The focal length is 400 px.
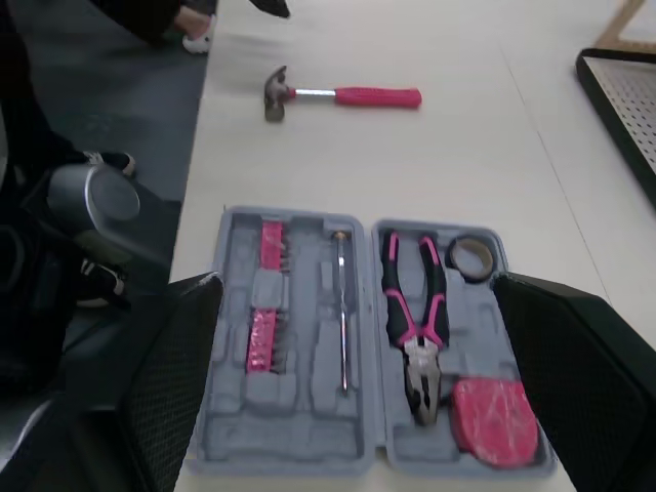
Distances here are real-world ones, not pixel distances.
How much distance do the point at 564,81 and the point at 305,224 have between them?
0.45m

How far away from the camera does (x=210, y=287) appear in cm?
9.7

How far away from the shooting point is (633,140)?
1.517 feet

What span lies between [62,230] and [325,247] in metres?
0.26

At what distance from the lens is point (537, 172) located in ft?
1.45

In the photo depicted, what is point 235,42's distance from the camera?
478mm

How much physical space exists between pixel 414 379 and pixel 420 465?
0.06 m

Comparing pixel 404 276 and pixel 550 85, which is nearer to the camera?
pixel 404 276

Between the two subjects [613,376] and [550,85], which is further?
[550,85]

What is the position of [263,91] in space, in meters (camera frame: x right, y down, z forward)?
(-0.071, -0.171, 0.439)

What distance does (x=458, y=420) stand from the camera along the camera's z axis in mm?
277

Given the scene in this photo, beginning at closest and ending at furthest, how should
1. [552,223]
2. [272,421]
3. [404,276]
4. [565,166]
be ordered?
[272,421], [404,276], [552,223], [565,166]

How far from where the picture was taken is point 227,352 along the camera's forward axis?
0.28 metres

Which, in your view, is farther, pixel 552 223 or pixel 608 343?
pixel 552 223

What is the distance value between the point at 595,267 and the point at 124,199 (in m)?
0.48

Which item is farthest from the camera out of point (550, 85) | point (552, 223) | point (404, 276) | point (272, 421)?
point (550, 85)

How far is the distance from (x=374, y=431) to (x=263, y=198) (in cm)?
21.3

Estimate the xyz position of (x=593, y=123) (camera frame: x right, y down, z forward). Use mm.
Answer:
(337, -159, 508)

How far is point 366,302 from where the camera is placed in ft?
1.01

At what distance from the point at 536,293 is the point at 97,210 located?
415 mm

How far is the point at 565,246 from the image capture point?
1.285 ft

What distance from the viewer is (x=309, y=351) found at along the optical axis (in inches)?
11.43

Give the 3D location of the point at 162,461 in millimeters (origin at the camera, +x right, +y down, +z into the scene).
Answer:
(-28, 36, 67)
